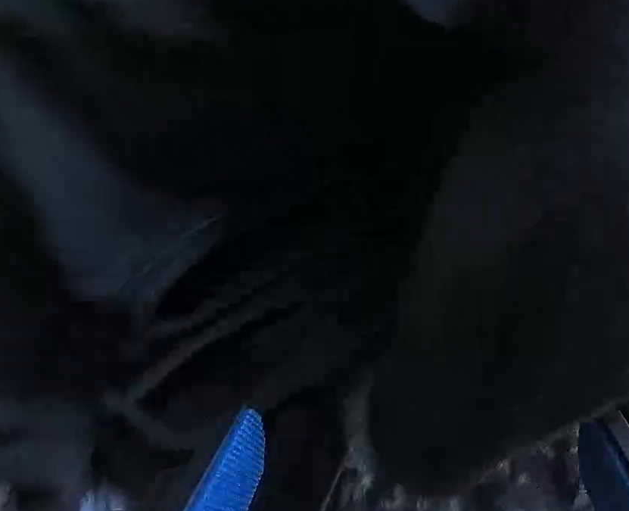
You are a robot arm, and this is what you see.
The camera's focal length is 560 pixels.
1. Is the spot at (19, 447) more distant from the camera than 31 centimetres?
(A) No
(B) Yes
(A) No
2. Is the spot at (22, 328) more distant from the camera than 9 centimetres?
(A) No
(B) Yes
(B) Yes
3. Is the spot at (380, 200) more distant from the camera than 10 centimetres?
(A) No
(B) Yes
(B) Yes
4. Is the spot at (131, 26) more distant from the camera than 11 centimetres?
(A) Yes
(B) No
(A) Yes
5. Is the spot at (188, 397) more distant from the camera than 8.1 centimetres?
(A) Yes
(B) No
(A) Yes
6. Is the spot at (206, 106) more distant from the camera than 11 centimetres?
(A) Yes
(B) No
(A) Yes
